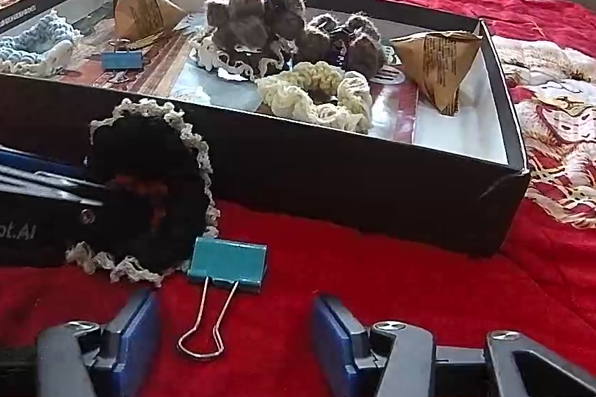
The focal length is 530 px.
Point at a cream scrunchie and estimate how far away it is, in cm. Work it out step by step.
Position in the image: (284, 93)
Edges: (257, 80), (372, 104)
Apparent size = √((372 - 257)² + (104 - 80)²) = 117 px
Physical size ≈ 5.9 cm
Distance = focal length × physical size / apparent size = 530 × 5.9 / 117 = 26.7 cm
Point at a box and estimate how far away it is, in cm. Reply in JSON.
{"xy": [433, 178], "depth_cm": 18.1}
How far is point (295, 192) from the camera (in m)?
0.205
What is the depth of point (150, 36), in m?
0.352
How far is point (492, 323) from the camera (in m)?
0.163
